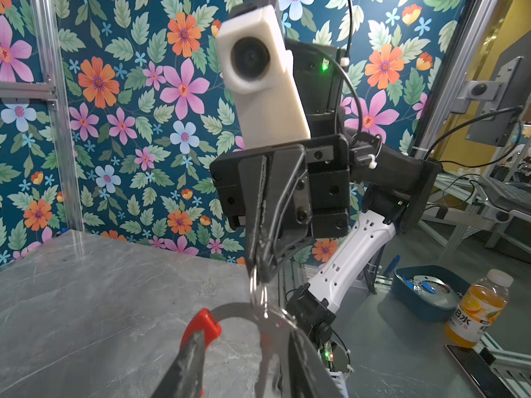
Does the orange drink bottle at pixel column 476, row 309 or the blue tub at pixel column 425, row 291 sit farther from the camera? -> the blue tub
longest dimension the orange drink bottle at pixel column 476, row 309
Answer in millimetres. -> 201 mm
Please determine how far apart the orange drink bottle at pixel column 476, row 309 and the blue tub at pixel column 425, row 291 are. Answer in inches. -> 5.9 in
